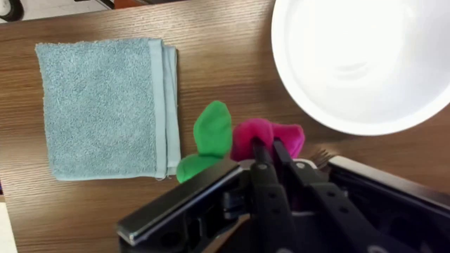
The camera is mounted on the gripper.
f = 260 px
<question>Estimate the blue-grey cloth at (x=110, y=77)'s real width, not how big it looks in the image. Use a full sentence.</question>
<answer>The breadth of the blue-grey cloth at (x=110, y=77) is about 16.5 centimeters.</answer>
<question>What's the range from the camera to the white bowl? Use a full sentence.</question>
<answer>Measured from the camera, the white bowl is 32.0 centimeters away.</answer>
